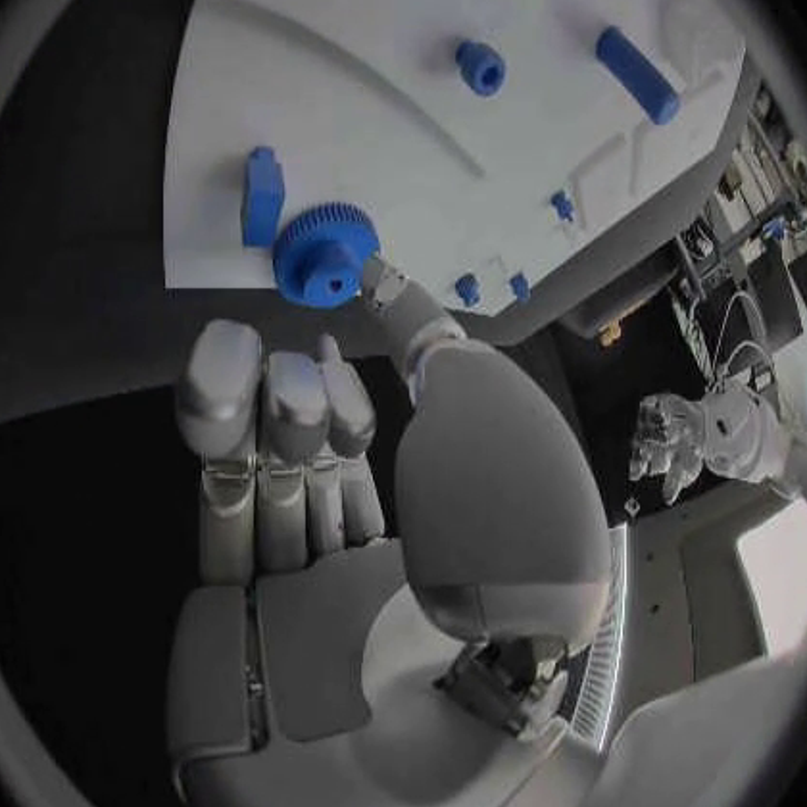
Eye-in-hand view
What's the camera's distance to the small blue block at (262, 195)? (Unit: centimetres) 6.7
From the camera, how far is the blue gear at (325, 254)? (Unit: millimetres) 116
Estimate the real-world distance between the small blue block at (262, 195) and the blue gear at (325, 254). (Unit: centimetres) 5.0
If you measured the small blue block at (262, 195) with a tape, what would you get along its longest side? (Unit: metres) 0.031
